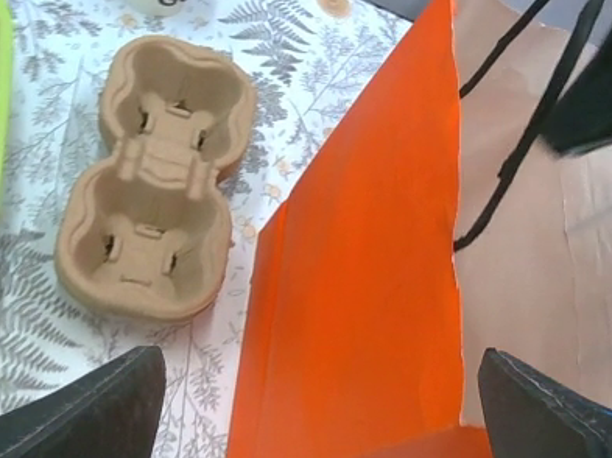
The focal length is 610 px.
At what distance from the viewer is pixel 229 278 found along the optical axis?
0.48 metres

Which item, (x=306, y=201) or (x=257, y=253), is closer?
(x=306, y=201)

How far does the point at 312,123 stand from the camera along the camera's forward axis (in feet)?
1.91

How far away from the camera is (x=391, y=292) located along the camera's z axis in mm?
250

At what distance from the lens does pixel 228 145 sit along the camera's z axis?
45.3cm

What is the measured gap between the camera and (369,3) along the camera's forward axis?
73.8 centimetres

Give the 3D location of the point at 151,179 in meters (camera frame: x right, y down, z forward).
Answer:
(-0.103, -0.032, 0.418)

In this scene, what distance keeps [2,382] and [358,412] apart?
9.98 inches

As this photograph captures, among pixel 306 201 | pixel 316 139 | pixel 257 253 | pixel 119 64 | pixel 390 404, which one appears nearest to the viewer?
pixel 390 404

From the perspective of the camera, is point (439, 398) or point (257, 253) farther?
point (257, 253)

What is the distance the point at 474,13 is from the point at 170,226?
25.4 cm

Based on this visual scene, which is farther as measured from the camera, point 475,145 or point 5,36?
point 5,36

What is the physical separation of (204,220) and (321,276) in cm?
13.1

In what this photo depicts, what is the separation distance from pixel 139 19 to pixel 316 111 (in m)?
0.17

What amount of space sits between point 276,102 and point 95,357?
0.938ft

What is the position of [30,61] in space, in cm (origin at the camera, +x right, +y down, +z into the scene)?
(-21.5, -12.9, 49.6)

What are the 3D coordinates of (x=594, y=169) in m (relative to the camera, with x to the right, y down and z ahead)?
(0.177, -0.037, 0.373)

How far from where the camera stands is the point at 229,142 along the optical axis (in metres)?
0.45

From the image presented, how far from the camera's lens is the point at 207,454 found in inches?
16.10

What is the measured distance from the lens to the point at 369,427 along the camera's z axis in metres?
0.24

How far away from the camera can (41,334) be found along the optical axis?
40.5cm

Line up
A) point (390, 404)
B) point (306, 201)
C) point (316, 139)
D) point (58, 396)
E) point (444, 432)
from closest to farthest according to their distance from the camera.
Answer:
point (58, 396) → point (444, 432) → point (390, 404) → point (306, 201) → point (316, 139)

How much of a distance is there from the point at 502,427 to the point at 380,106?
218mm
